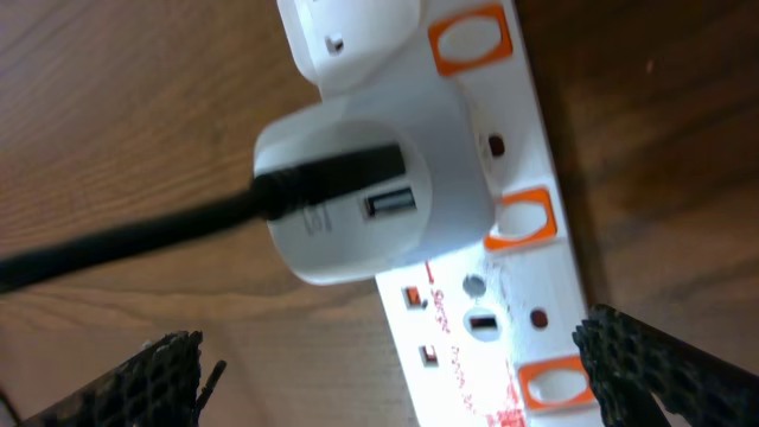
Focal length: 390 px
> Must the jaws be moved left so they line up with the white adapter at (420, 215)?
No.
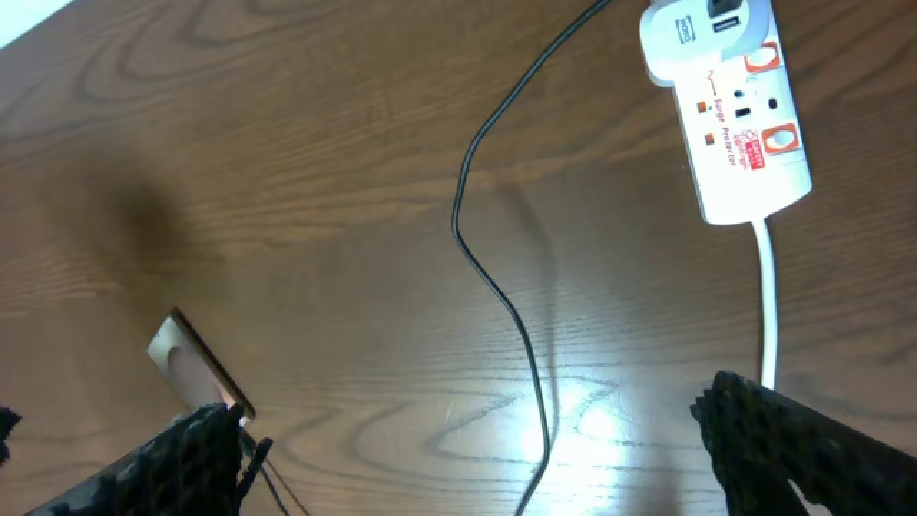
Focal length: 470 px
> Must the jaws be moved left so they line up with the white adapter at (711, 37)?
No.
